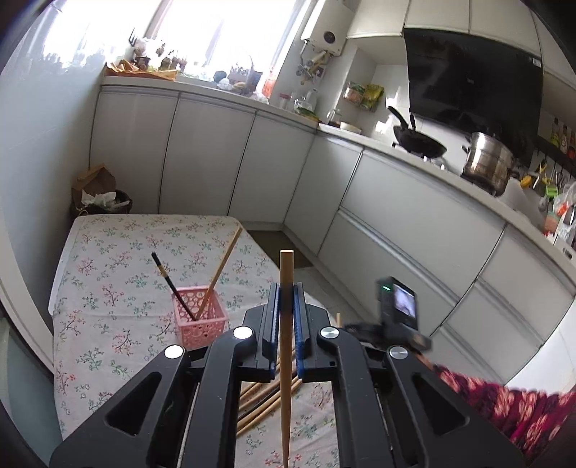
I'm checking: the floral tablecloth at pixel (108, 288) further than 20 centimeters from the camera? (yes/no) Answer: yes
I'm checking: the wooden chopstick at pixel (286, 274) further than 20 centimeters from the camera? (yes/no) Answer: no
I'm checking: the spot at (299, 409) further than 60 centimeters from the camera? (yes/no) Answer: no
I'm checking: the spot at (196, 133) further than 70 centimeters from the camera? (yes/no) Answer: yes
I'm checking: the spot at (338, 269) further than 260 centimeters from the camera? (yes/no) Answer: no
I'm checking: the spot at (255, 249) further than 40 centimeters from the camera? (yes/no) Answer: yes
